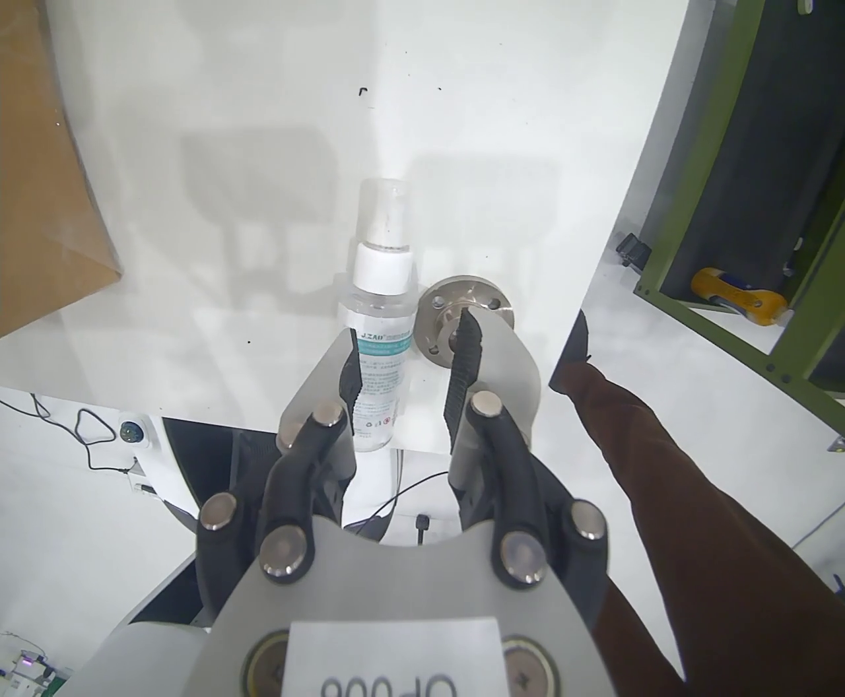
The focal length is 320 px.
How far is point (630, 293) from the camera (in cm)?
79.4
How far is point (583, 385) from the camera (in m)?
0.73
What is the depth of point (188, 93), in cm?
13.3
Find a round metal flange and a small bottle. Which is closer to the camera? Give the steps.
Round metal flange: pixel (441, 303), depth ≈ 17.0 cm
Small bottle: pixel (379, 303), depth ≈ 14.6 cm
Depths: 14.6 < 17.0
Closer: small bottle
